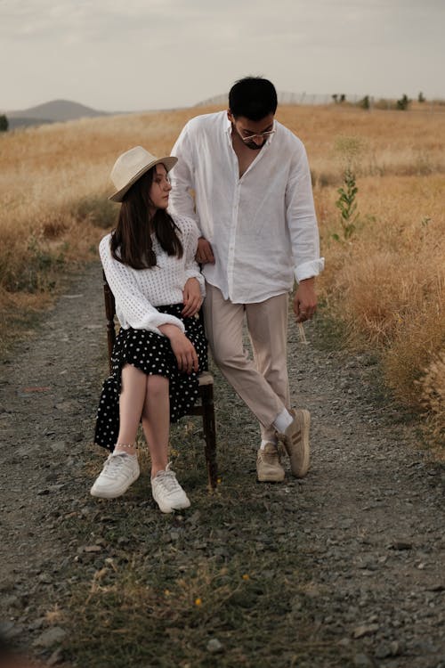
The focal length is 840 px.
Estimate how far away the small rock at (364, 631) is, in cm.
290.8
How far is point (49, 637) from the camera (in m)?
2.926
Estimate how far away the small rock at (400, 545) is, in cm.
357.0
